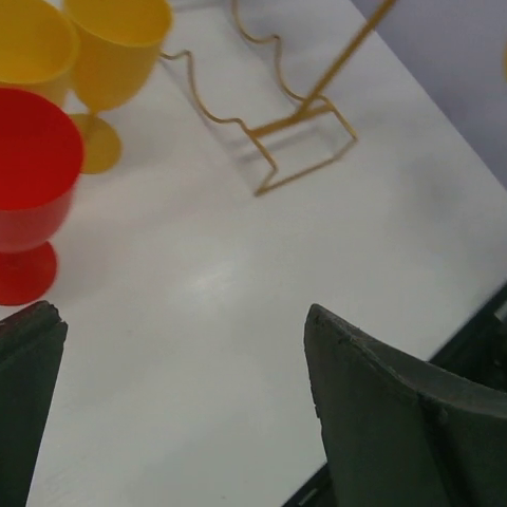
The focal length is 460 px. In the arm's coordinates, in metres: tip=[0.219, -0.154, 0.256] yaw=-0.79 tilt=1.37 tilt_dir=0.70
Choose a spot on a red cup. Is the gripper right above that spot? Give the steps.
Red cup: at (3, 143)
Spot straight below the gripper: (75, 413)
Gap right in the image ≈ -0.076 m
Gap up in the image ≈ 0.118 m
Image right, in the arm's axes = (cos(yaw), sin(yaw)) = (cos(-0.79), sin(-0.79)) = (0.704, -0.710)
Image up, in the arm's axes = (-sin(yaw), cos(yaw)) = (0.710, 0.704)
Move = gap right * image right + gap up * image up = -0.076 * (0.704, -0.710) + 0.118 * (0.710, 0.704) = (0.030, 0.137) m
Target = tip + move = (0.219, -0.154) + (0.030, 0.137) = (0.249, -0.017) m
Length of the move = sqrt(0.030^2 + 0.137^2) = 0.140 m
Lined up (within 0.02 m)? 0.140 >= 0.02, so no
